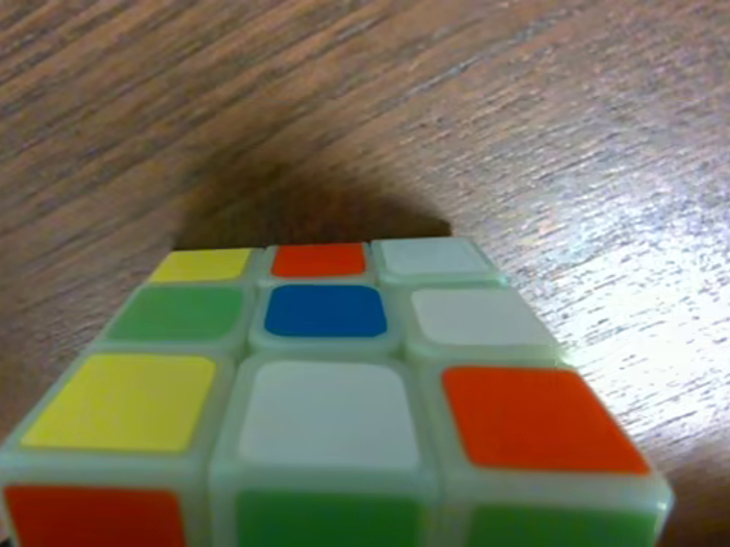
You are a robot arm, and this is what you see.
**Compute the distance from the fingertips to the cube at 321,470. Answer in centimeters.**
5.1 cm

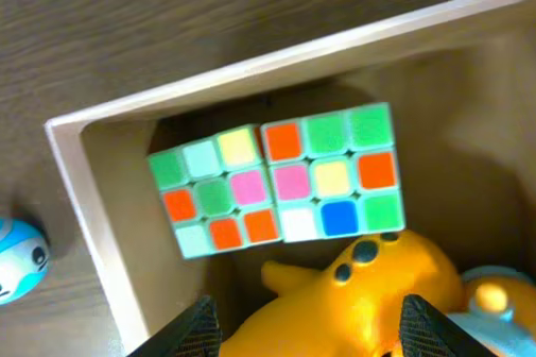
**Compute the distance from the fingertips to the multicoloured cube at 320,192. Answer in centimeters.**
6.9 cm

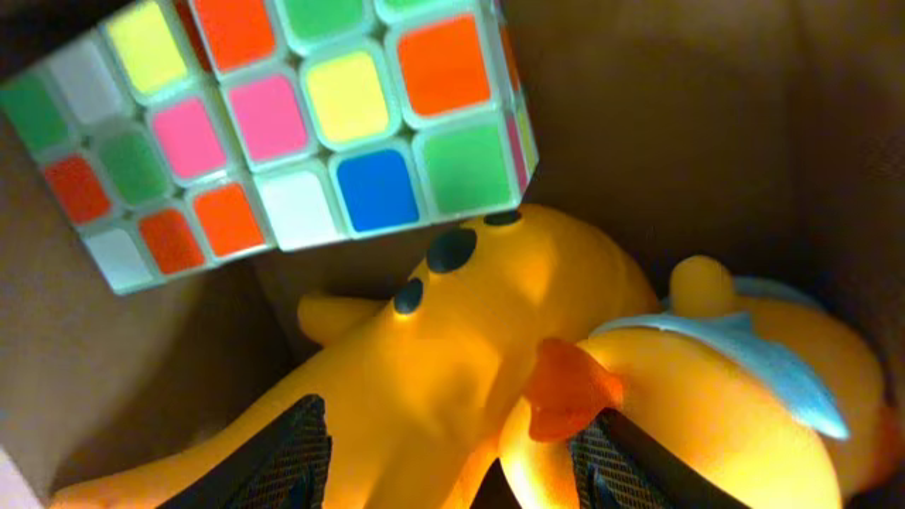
**Compute the distance from the fingertips to the multicoloured cube. Answer in centimeters.**
7.5 cm

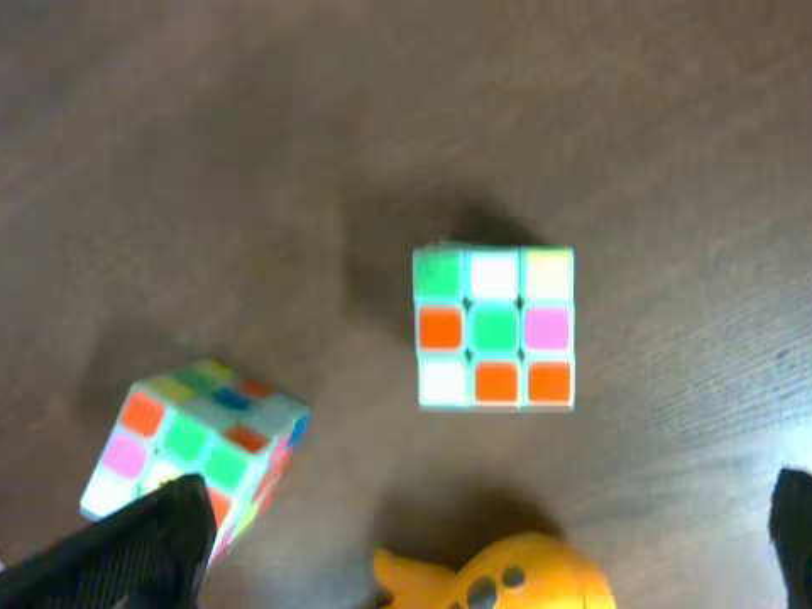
**Compute the distance from the fingertips to the cube at 494,312. Answer in centimeters.**
10.5 cm

